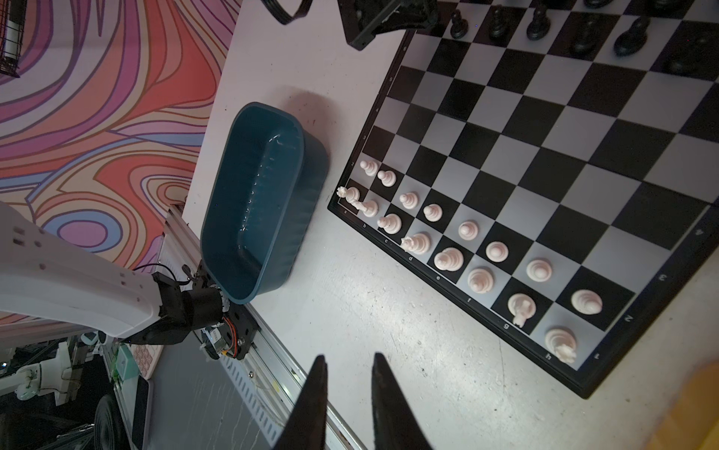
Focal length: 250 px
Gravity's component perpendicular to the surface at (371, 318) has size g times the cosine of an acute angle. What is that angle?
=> 0°
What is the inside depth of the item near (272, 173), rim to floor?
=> 63 millimetres
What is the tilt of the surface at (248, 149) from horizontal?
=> 84°
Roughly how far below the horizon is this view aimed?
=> 59°
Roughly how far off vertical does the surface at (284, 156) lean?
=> 88°
